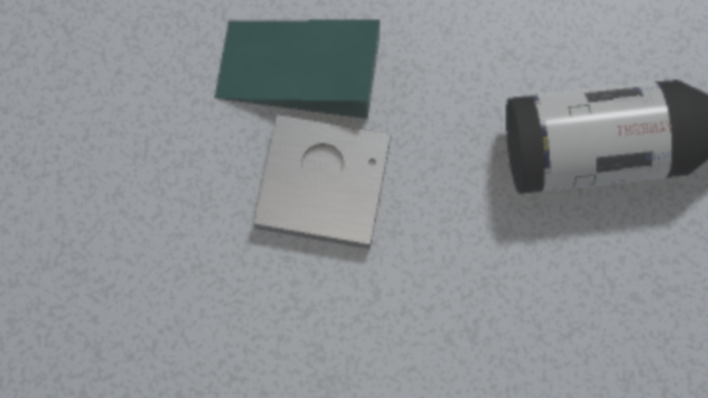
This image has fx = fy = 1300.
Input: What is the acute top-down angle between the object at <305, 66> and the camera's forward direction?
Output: 79°.
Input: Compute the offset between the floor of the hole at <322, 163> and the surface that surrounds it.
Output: 6 millimeters.
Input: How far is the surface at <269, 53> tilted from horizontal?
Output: 21°.
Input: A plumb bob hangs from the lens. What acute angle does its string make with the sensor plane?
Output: 76°.
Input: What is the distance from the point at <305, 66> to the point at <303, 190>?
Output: 86 millimeters.
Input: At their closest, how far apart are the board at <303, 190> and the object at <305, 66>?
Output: 10 millimeters.
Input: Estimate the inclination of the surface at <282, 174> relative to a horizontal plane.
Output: 0°.
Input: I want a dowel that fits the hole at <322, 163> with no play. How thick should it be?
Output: 30 millimeters.
